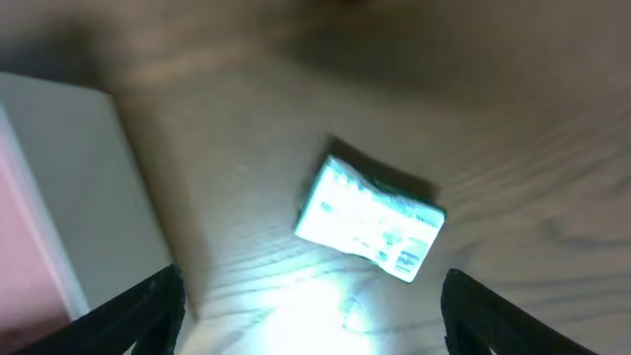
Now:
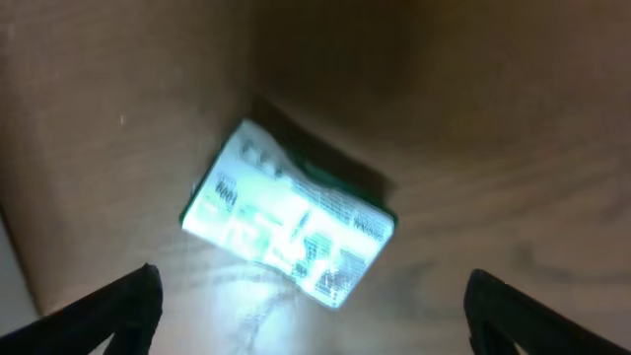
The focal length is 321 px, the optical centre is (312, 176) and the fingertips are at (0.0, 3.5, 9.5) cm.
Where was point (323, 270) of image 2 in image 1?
[399, 254]
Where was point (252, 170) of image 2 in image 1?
[343, 189]
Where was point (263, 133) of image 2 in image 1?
[345, 163]
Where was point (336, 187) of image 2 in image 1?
[399, 194]
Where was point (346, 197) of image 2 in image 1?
[408, 200]
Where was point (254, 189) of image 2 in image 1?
[345, 202]
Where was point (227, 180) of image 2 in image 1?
[326, 198]
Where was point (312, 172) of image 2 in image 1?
[380, 185]
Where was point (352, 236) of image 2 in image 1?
[416, 227]
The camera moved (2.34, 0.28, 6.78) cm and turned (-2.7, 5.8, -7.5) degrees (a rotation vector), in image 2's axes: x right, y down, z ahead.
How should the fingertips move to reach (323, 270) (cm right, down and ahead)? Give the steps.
Match in image 1: (399, 254)
Lens distortion: small
Corrected for the turn = (399, 254) rotated by (2.7, -5.8, 7.5) degrees = (355, 245)
Parallax in x = 355 − 323 = 32 px
Pixels from centre = 355 − 312 = 43 px
Depth = (focal length × move right − pixels from centre × move ahead) / parallax = (321 × 2.34 − 43 × 6.78) / 32 = (751.14 − 291.54) / 32 = 459.6 / 32 = 14.4 cm
Right of the camera = (x − centre x) × depth / focal length = (323 − 312) × 14.4 / 321 = 0.5 cm
Down from the camera = (y − centre y) × depth / focal length = (270 − 176) × 14.4 / 321 = 4.2 cm
From the fingertips = (right, down, depth) − fingertips = (0.5, 4.2, 14.4) − (0.0, 3.5, 9.5) = (0.5, 0.7, 4.9) cm
Would the fingertips close on that exact spot? no
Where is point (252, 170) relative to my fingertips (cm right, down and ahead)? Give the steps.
Match in image 1: (343, 189)
Lens distortion: small
Corrected for the turn = (343, 189) rotated by (2.7, -5.8, 7.5) degrees = (310, 176)
Parallax in x = 310 − 252 = 58 px
Pixels from centre = 310 − 312 = -2 px
Depth = (focal length × move right − pixels from centre × move ahead) / parallax = (321 × 2.34 − (-2) × 6.78) / 58 = (751.14 − (-13.56)) / 58 = 764.7 / 58 = 13.2 cm
Right of the camera = (x − centre x) × depth / focal length = (252 − 312) × 13.2 / 321 = -2.5 cm
Down from the camera = (y − centre y) × depth / focal length = (170 − 176) × 13.2 / 321 = -0.2 cm
From the fingertips = (right, down, depth) − fingertips = (-2.5, -0.2, 13.2) − (0.0, 3.5, 9.5) = (-2.5, -3.7, 3.7) cm
Would the fingertips close on that exact spot? no
